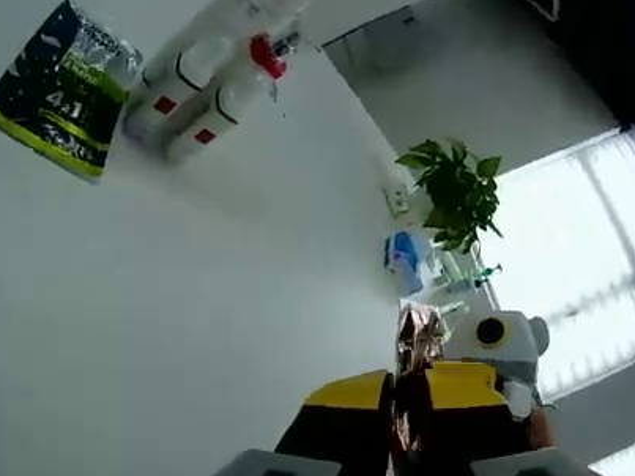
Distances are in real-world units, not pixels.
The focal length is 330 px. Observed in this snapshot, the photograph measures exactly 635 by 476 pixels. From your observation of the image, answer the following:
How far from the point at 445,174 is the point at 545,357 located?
1731 millimetres

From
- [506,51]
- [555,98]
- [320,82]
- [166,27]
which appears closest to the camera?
[166,27]

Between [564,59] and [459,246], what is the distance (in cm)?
258.9

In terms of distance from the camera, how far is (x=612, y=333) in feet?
5.079

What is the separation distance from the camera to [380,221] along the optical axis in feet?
2.776

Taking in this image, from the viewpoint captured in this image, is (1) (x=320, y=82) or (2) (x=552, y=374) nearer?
(1) (x=320, y=82)

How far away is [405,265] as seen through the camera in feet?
2.319

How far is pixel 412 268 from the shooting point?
706mm

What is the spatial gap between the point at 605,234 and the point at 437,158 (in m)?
1.801

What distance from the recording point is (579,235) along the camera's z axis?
1.824 metres

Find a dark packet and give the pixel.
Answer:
(60, 85)

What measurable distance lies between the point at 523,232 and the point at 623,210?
844 millimetres

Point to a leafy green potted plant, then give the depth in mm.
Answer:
(456, 186), 923 mm

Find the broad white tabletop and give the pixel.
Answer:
(117, 342)

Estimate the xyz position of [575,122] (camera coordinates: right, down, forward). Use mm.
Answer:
(2021, -940, 1953)

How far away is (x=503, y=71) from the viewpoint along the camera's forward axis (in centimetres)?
234.5

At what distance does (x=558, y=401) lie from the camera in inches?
64.54

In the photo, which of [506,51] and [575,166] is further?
[506,51]

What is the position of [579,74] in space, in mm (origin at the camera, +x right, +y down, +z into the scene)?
(2210, -1460, 1985)

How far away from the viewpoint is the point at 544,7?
2102 millimetres
